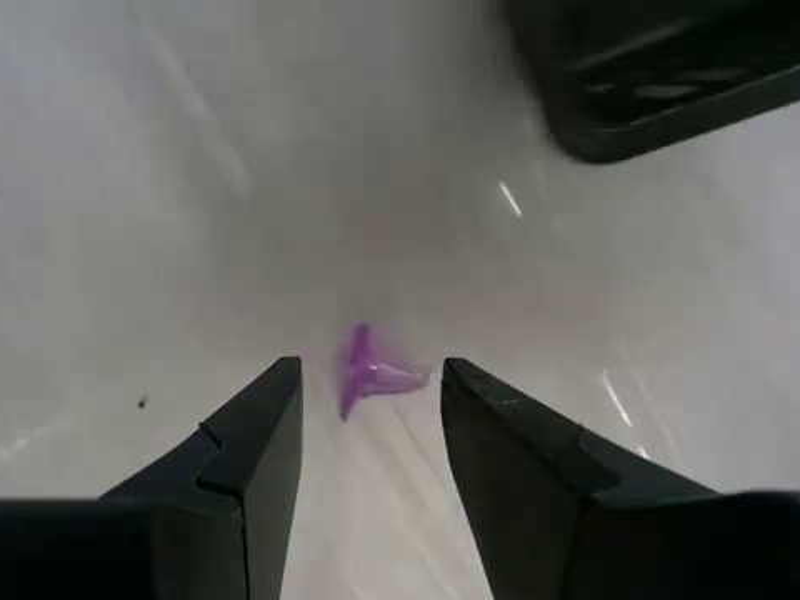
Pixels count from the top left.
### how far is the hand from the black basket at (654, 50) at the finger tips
4 inches

